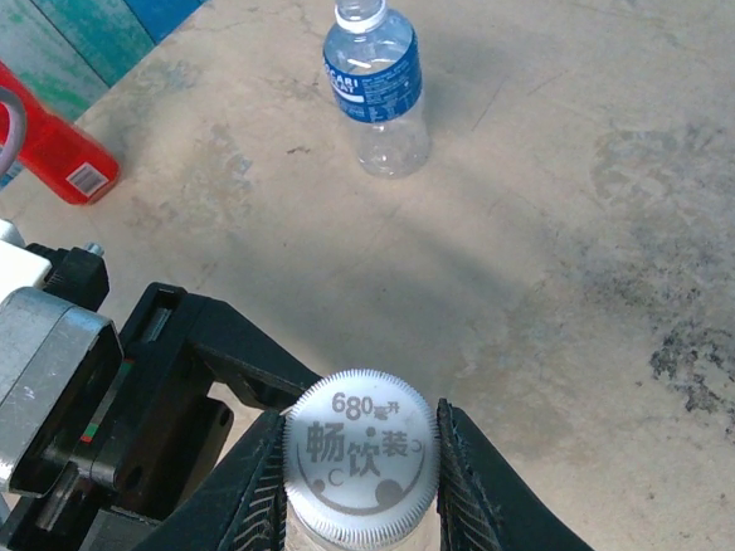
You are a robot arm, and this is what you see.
Estimate depth: the white cap at (361, 459). Answer in a sentence. The camera's distance to the white cap at (361, 459) comes out to 0.087 m.
Is the surface at (256, 507) out past 0.1 m from the camera? nope
How far away does the surface at (101, 84) sit from the point where this was shot? Answer in a sentence. The camera is separated from the surface at (101, 84) by 0.597 m.
Using depth, how far is the surface at (575, 217) from the white cap at (361, 459)? Answer in a sentence. The 3D distance between the surface at (575, 217) and the white cap at (361, 459) comes to 0.329 m.
Tell me the distance from the viewpoint to the surface at (112, 518). Answer in a sentence. Along the camera's viewing axis, the surface at (112, 518) is 0.145 m out.
